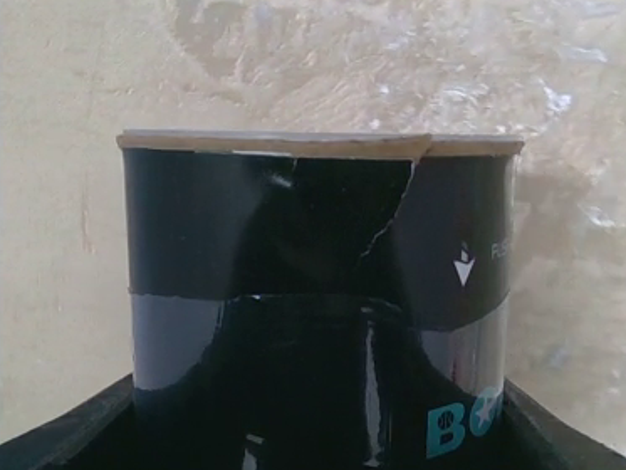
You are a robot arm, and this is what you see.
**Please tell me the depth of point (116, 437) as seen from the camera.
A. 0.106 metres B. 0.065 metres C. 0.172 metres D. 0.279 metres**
A. 0.106 metres

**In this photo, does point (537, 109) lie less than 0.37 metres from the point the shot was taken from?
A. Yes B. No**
A. Yes

